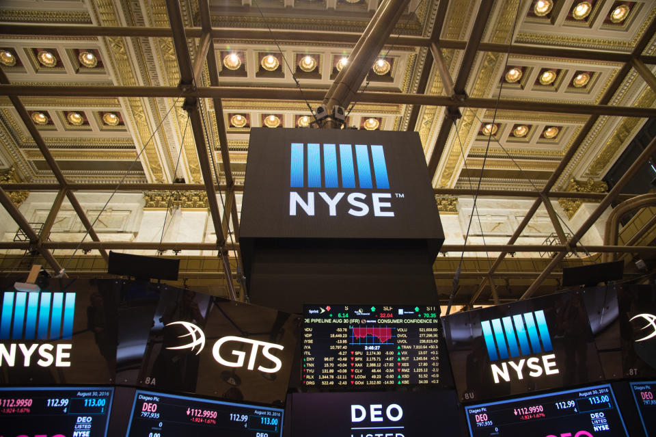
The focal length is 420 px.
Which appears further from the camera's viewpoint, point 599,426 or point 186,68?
point 186,68

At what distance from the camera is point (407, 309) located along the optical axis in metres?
4.56

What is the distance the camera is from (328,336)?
4355 millimetres

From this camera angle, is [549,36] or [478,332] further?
[549,36]

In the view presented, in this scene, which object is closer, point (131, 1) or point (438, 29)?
point (438, 29)

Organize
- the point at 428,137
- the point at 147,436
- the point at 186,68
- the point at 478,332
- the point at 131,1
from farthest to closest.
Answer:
the point at 428,137 > the point at 131,1 > the point at 186,68 > the point at 478,332 > the point at 147,436

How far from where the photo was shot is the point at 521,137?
18.3m

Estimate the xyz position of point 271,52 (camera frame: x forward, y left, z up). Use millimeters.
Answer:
(14930, 2011, 5924)

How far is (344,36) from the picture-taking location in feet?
32.0

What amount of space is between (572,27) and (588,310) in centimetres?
1358

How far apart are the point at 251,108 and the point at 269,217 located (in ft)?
41.4

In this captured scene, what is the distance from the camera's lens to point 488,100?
28.1 ft

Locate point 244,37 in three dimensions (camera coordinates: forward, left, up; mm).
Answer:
(9250, 1835, 3988)

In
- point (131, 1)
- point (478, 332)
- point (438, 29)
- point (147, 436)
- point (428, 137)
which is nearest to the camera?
point (147, 436)

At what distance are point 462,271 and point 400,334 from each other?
12777 millimetres

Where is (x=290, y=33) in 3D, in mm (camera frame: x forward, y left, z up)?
(9523, 848, 4199)

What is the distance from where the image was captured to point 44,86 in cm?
803

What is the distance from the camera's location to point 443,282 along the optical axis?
16312 mm

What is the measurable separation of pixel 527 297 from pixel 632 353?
10330 millimetres

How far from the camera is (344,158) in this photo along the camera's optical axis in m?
5.81

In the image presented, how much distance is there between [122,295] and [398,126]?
14966 mm

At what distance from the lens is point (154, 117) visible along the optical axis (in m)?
16.0

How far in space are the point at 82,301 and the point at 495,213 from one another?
1831 cm
